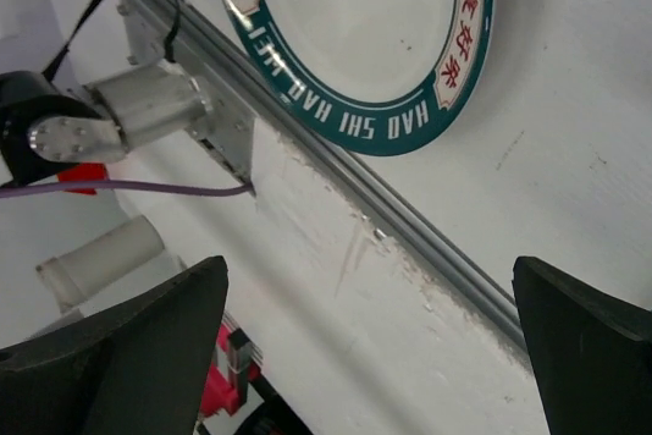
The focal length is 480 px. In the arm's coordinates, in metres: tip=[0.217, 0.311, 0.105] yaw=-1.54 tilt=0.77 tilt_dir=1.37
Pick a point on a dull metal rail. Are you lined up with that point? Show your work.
Dull metal rail: pixel (447, 270)
Going straight down, the gripper lands at: (545, 125)
Gap right in the picture ≈ -0.042 m
Gap up in the picture ≈ -0.130 m
Picture right, in the arm's axes = (cos(yaw), sin(yaw)) = (cos(-1.54), sin(-1.54)) = (0.031, -1.000)
Picture up, in the arm's axes = (-sin(yaw), cos(yaw)) = (1.000, 0.031)
Move = gap right * picture right + gap up * picture up = -0.042 * (0.031, -1.000) + (-0.130) * (1.000, 0.031) = (-0.131, 0.038) m
Target = tip + move = (0.217, 0.311) + (-0.131, 0.038) = (0.086, 0.349) m
Distance to move = sqrt((-0.131)^2 + 0.038^2) = 0.136 m
Lined up (within 0.02 m)? 0.136 >= 0.02, so no
